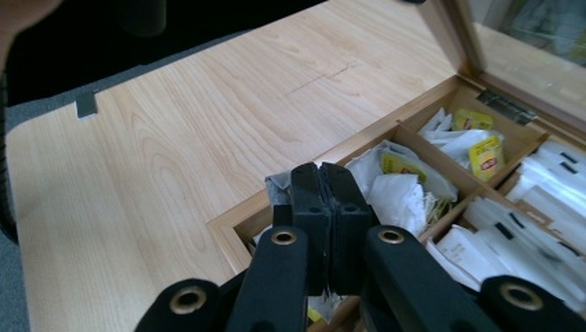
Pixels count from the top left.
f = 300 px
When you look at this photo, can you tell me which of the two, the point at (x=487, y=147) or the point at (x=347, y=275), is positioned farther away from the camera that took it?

the point at (x=487, y=147)

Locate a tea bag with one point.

(x=397, y=198)

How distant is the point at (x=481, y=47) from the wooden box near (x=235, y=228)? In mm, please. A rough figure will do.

190 mm

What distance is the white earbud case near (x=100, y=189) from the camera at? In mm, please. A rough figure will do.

not in frame

